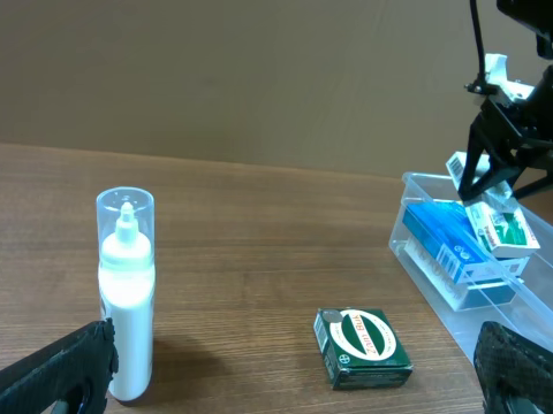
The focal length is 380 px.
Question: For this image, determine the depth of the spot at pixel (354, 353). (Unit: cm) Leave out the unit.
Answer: 28

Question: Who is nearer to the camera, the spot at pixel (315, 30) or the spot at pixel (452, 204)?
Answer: spot at pixel (452, 204)

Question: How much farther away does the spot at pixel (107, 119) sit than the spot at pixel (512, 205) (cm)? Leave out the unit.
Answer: 20

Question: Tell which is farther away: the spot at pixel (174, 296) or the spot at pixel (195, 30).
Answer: spot at pixel (195, 30)

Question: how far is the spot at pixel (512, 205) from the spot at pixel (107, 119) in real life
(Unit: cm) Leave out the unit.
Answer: 54

